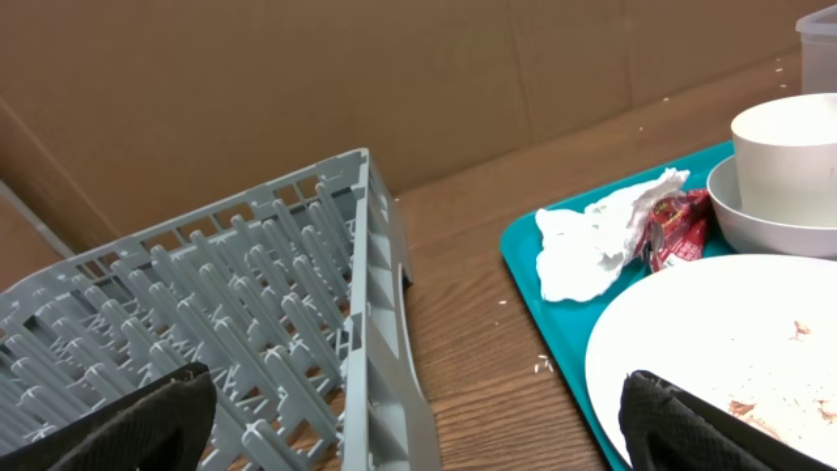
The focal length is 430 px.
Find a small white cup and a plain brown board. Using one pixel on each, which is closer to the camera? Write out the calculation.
Small white cup: pixel (786, 128), depth ≈ 27.1 cm
Plain brown board: pixel (570, 33), depth ≈ 54.2 cm
Depths: 27.1 < 54.2
Answer: small white cup
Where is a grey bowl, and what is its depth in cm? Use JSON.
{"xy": [756, 236], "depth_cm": 27.7}
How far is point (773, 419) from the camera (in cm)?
20.4
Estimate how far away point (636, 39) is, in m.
0.55
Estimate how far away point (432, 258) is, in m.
0.45
